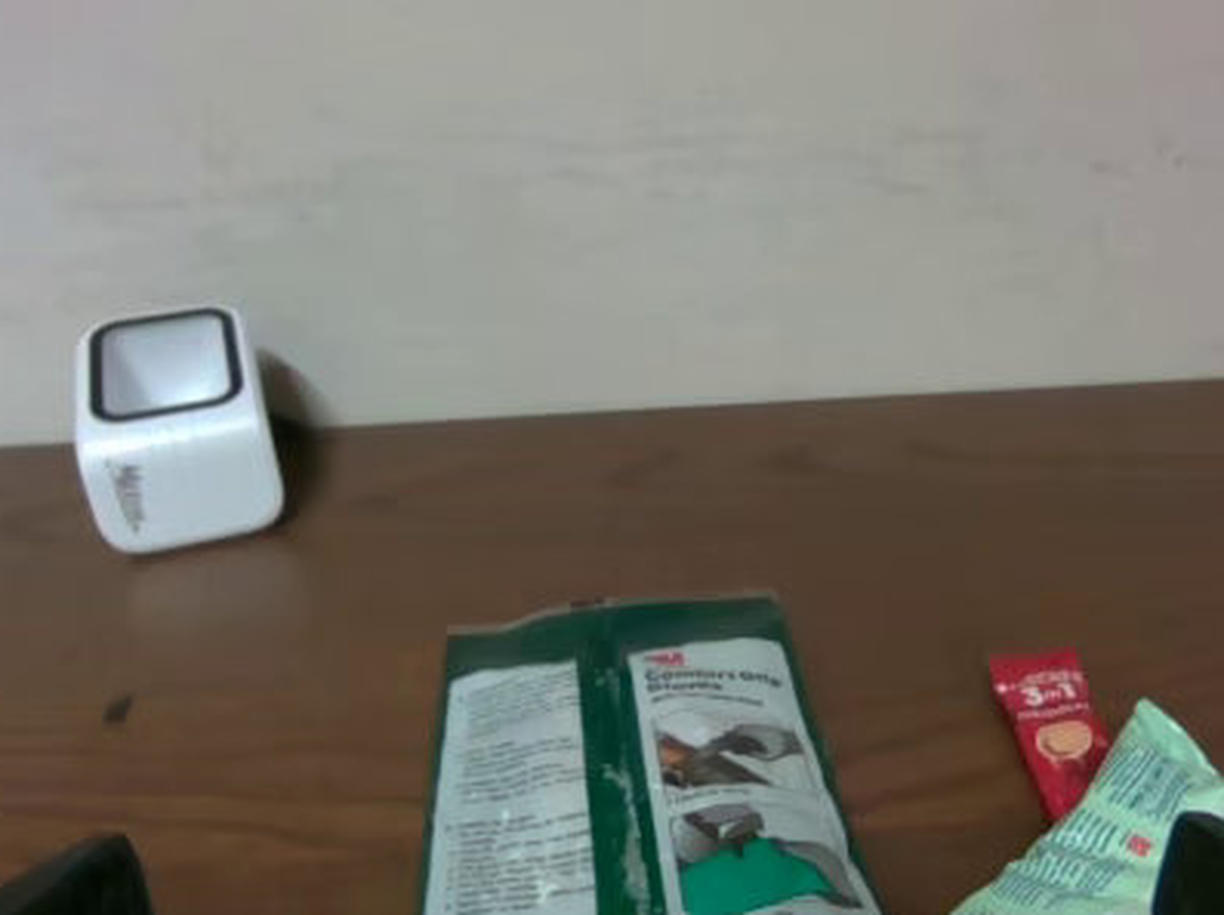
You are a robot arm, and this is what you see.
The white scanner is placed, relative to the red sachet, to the left in this shot.
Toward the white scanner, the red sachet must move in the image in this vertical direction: up.
